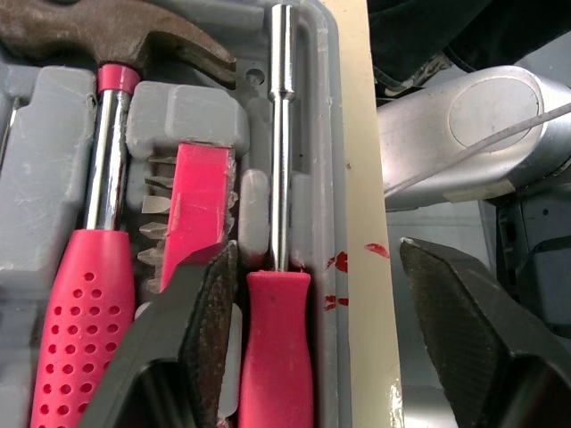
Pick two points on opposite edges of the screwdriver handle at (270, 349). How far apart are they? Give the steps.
Real span ~ 1.7 cm
Opposite edges: (246, 349), (308, 349)
Apparent span = 308 - 246 = 62 px
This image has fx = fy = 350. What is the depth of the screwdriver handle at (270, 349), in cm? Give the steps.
Distance = focal length * real span / apparent span = 350 * 1.7 / 62 = 9.6 cm
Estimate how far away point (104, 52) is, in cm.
10.8
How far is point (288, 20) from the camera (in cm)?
12.1
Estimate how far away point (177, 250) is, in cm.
9.9
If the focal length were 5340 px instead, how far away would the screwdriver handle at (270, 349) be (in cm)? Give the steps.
Distance = focal length * real span / apparent span = 5340 * 1.7 / 62 = 146.4 cm
